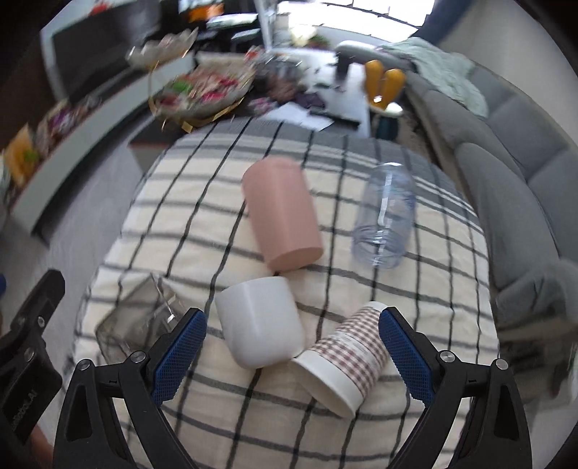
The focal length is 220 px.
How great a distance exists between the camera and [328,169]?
0.314 metres

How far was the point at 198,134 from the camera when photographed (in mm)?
343

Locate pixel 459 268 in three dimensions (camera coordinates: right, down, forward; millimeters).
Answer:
(237, 29, 251)

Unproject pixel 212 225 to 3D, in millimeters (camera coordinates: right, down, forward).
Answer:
(-95, -27, 254)

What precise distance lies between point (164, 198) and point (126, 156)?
1263mm

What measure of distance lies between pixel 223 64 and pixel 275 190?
2.052ft

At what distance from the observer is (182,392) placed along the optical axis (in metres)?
0.163

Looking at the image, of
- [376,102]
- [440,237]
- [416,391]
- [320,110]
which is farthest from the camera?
[376,102]

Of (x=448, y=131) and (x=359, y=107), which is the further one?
(x=448, y=131)

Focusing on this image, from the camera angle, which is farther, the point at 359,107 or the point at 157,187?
the point at 359,107

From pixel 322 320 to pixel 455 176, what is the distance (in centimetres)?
100.4

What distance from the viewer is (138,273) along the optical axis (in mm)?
214

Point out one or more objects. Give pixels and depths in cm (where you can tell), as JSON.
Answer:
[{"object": "checked cloth", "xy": [202, 231], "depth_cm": 24.9}, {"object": "checked paper cup", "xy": [343, 356], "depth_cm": 14.0}, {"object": "white cup", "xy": [261, 323], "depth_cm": 15.3}, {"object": "clear square glass", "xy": [133, 320]}, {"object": "clear plastic bottle", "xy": [384, 216]}, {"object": "pink cup", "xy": [282, 216], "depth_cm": 20.0}]

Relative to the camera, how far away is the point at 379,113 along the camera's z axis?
3.182 ft

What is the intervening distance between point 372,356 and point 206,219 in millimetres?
231

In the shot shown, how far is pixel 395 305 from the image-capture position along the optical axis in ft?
0.735

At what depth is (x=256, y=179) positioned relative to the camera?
8.41 inches

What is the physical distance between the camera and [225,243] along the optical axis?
9.60 inches
